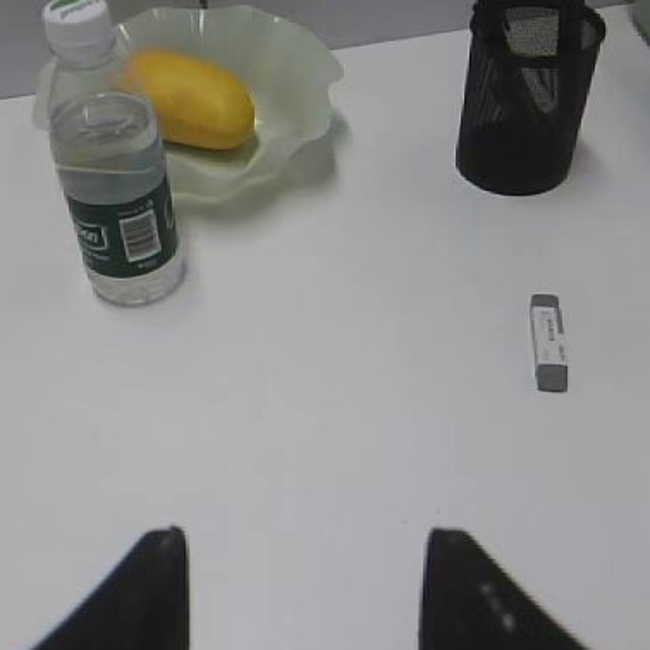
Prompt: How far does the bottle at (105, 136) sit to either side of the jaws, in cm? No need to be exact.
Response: left 9

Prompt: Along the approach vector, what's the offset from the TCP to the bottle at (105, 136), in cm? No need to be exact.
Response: 33

